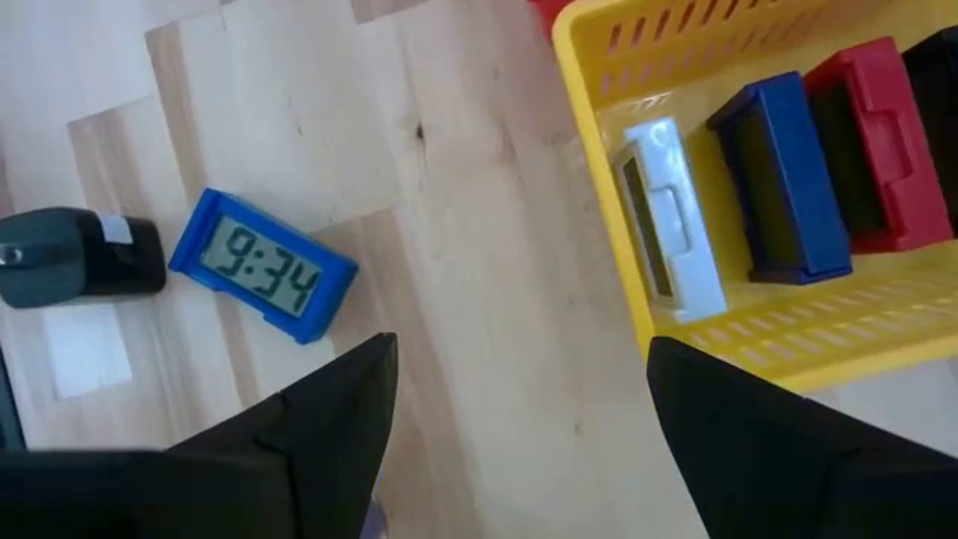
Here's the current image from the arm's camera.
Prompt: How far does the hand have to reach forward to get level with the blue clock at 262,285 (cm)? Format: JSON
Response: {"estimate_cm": 7.5}

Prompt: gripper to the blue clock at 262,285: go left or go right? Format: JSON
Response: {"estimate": "left"}

